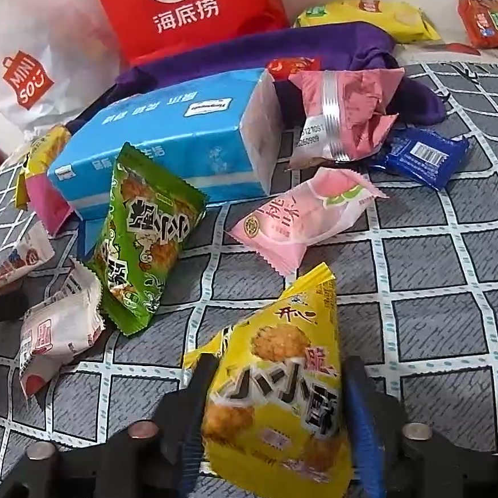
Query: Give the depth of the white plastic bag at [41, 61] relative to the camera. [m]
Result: 0.355m.
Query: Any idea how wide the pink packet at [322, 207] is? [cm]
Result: 2.9cm.
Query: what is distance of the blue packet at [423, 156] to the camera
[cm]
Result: 18.5cm.
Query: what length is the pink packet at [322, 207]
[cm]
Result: 6.2cm.
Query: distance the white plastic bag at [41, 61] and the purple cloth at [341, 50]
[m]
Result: 0.425m.
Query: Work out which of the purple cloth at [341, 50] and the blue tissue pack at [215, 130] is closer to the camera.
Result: The blue tissue pack.
